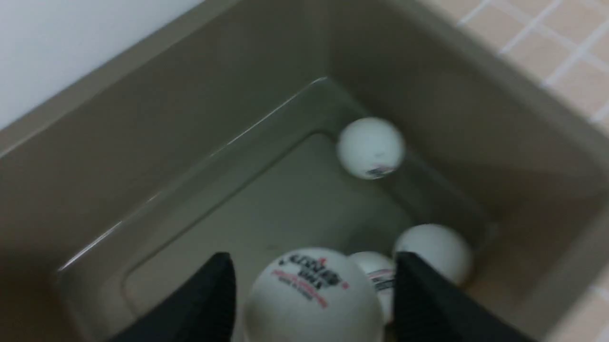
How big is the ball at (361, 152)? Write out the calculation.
True size ≈ 4.2 cm
Endpoints: (340, 163), (400, 133)
Size in the image = √((400 - 340)² + (163 - 133)²) = 67 px
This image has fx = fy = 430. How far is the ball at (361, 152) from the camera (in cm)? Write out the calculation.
Distance from the camera = focal length · true size / size in the image = 430 · 4.2 / 67 = 27.0 cm
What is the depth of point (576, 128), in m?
0.20
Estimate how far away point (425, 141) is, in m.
0.28
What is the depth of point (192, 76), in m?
0.25
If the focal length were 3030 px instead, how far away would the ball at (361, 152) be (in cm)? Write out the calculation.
Distance from the camera = focal length · true size / size in the image = 3030 · 4.2 / 67 = 189.9 cm
